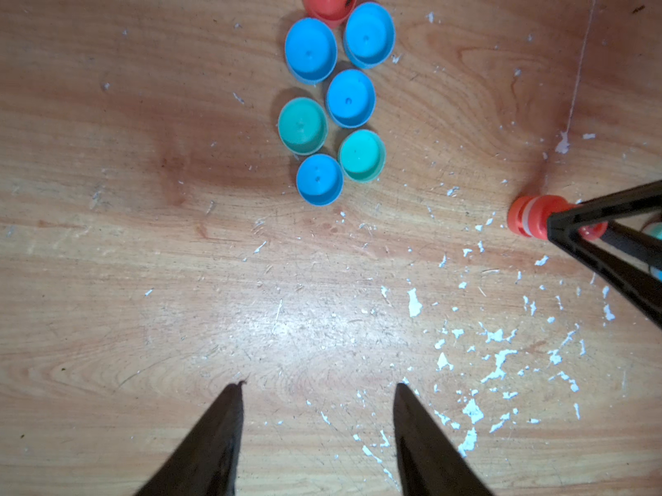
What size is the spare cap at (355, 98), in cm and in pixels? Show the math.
Actual size ≈ 2.7 cm
Opposite edges: (325, 98), (376, 98)
Size in pixels = 376 − 325 = 51 px
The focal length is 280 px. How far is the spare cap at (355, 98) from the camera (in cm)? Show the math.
Distance = focal length × actual size / size in pixels = 280 × 2.7 / 51 = 14.8 cm
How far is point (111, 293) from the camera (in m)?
0.154
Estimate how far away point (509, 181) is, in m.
0.184
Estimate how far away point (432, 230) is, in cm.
18.2
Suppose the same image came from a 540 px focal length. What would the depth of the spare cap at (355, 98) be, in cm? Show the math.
Distance = focal length × actual size / size in pixels = 540 × 2.7 / 51 = 28.6 cm
